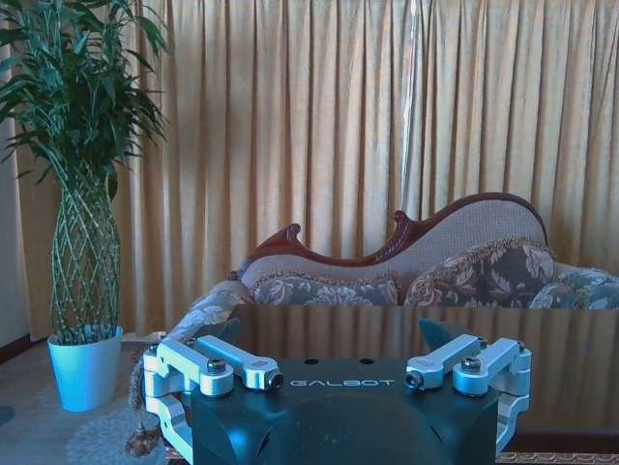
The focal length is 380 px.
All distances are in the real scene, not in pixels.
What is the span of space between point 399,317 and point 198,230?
6.687 ft

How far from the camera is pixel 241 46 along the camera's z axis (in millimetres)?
2428

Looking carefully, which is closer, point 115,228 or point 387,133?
point 115,228

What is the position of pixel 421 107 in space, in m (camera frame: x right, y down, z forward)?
(0.725, -0.859, 2.496)

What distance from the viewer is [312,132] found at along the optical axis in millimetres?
2496

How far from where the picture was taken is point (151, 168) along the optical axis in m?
2.504

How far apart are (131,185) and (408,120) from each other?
187.7 cm

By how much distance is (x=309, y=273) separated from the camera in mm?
1913

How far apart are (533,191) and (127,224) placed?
2759 mm

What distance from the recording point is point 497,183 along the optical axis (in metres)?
2.587

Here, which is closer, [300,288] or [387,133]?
[300,288]

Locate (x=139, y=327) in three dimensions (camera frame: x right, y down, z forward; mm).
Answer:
(-1176, 618, 2607)

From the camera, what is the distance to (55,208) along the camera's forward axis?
244.5 cm

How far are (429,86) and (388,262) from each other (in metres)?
1.270

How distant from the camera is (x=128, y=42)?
2.387 meters

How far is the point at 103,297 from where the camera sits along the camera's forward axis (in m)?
1.931

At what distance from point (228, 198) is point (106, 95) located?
0.986 m

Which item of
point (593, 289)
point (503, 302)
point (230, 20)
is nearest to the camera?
point (593, 289)

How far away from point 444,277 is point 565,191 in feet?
4.884

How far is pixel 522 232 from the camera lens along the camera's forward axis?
1.954 m

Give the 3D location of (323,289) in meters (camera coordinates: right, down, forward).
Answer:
(0.059, 0.240, 1.790)

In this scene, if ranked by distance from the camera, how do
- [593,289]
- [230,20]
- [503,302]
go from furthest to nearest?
[230,20] > [503,302] > [593,289]
